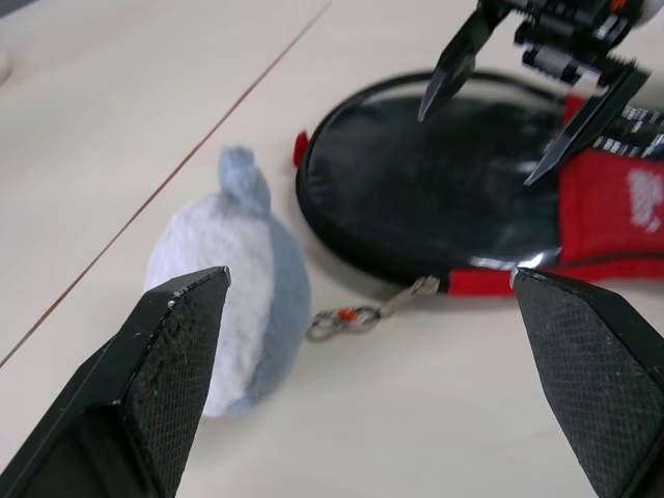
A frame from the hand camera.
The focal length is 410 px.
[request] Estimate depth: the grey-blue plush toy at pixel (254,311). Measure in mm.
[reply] That's 153 millimeters.
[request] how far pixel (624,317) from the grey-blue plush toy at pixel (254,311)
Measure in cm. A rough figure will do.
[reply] Roughly 12 centimeters in a straight line.
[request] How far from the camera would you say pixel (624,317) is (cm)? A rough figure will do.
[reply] About 7 centimeters from the camera.
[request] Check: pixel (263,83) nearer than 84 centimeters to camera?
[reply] yep
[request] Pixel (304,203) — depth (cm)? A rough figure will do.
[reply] The depth is 25 centimeters.
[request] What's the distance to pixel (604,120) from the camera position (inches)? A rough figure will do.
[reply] It's 9 inches away.
